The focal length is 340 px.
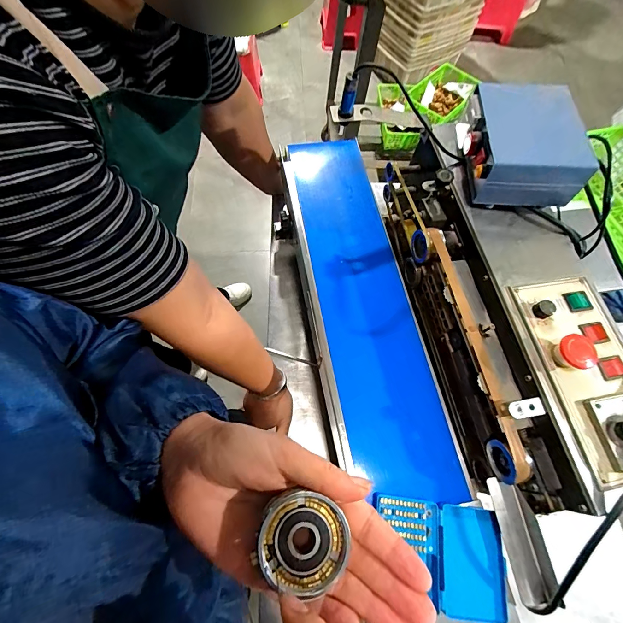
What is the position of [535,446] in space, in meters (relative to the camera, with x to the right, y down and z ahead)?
(0.251, 0.152, 0.376)

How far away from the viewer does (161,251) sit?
298mm

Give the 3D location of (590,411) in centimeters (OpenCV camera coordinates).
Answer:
(29.6, 10.6, 35.7)

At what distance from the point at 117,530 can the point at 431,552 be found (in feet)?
1.11

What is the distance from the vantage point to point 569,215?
2.161 feet

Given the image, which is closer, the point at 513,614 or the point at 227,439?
the point at 227,439

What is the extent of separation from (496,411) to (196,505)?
0.34 m

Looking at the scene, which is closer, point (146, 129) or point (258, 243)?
point (146, 129)

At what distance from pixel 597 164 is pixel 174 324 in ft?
1.66

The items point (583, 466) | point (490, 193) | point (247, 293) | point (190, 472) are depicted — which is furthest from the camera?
point (247, 293)

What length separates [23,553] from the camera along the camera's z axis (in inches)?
5.72

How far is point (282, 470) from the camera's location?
0.18 metres

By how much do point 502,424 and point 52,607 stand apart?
40.5 cm

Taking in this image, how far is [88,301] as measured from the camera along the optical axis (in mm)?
278

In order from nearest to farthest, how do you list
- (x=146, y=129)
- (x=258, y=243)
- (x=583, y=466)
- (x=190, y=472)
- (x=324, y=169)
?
(x=190, y=472)
(x=146, y=129)
(x=583, y=466)
(x=324, y=169)
(x=258, y=243)

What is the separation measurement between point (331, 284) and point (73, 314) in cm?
33.9

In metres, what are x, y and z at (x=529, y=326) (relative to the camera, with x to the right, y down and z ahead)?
(0.256, 0.017, 0.393)

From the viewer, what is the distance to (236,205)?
1580 millimetres

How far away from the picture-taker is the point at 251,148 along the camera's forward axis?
57.7 cm

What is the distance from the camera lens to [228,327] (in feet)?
1.31

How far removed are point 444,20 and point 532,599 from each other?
190.8cm

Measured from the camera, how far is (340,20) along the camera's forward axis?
1.15m

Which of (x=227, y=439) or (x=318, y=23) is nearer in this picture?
(x=227, y=439)
